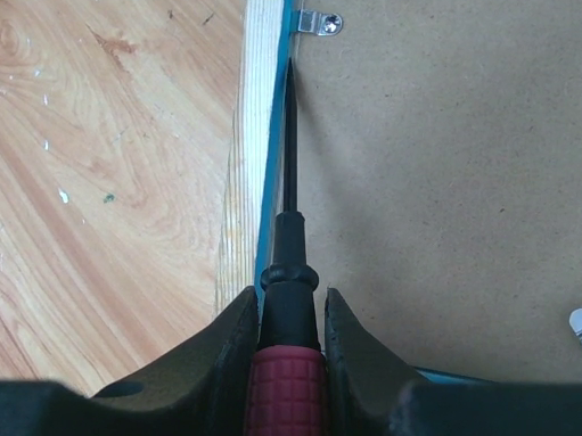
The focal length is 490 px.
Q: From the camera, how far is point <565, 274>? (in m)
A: Approximately 0.152 m.
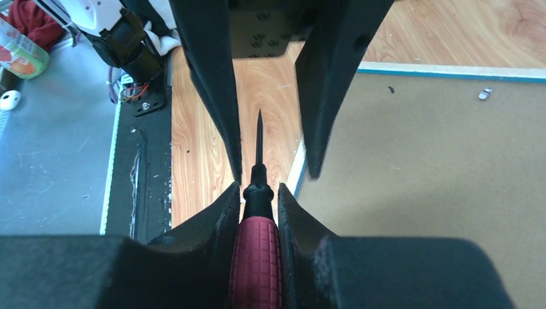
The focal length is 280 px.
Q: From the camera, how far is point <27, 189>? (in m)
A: Approximately 0.533 m.
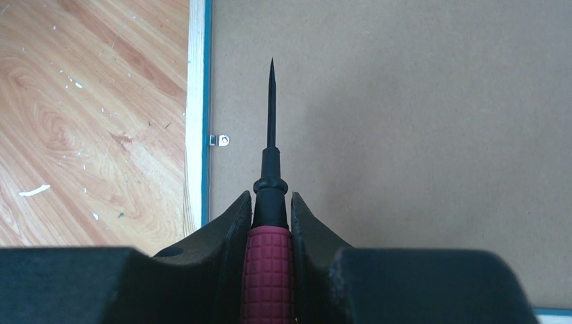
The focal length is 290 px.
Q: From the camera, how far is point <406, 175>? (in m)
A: Approximately 0.208 m.
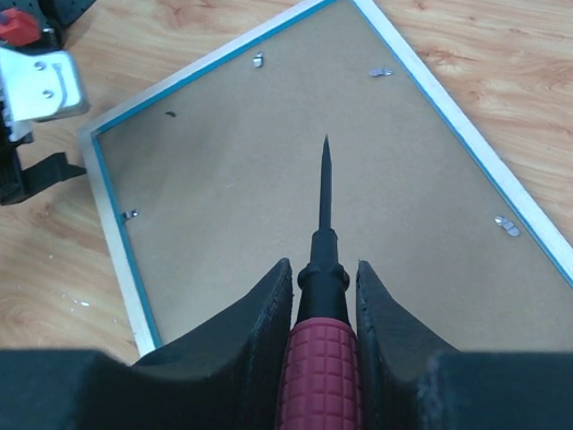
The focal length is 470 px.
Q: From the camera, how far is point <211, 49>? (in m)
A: Approximately 0.534 m.
